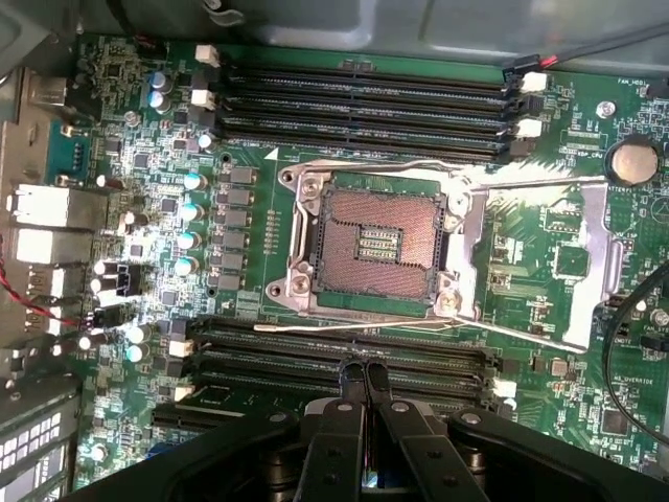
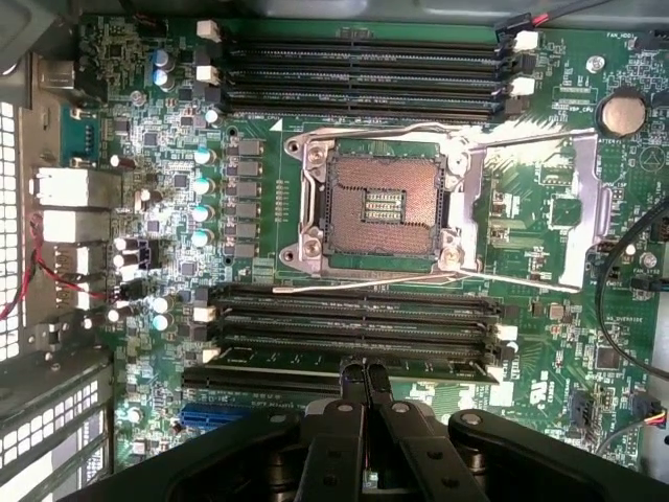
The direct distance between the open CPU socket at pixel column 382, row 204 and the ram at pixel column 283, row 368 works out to 4 inches.
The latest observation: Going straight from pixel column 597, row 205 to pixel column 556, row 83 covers 3 inches.
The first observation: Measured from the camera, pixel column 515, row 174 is 8 inches away.
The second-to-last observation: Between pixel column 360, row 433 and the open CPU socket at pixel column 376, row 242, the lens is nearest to pixel column 360, row 433.
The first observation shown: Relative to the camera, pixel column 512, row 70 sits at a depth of 7 inches.
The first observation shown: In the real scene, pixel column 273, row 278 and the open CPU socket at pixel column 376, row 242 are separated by 2 inches, point to point.
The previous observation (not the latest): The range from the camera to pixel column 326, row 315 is 8 inches.
